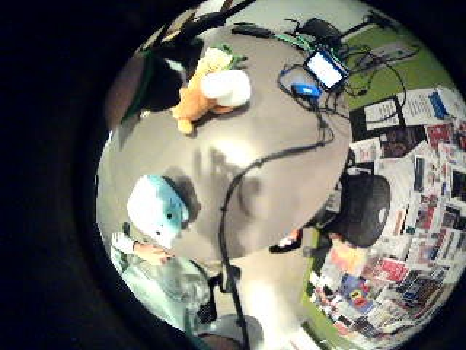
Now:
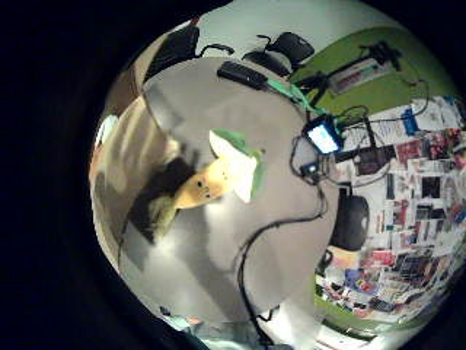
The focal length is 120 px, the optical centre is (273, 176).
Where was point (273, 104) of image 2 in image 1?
[275, 45]
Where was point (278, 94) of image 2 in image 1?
[284, 42]
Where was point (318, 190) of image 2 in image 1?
[317, 118]
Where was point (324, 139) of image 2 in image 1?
[324, 68]
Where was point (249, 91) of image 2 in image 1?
[256, 37]
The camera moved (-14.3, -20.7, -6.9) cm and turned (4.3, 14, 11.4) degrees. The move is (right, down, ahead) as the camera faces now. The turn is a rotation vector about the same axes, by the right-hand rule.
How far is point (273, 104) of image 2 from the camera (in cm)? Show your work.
Match in image 1: (275, 45)
Lens distortion: too large to triangulate
Estimated depth ~ 33.2 cm
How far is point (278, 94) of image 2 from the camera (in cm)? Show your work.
Match in image 1: (284, 42)
Lens distortion: too large to triangulate
Estimated depth ~ 35.4 cm
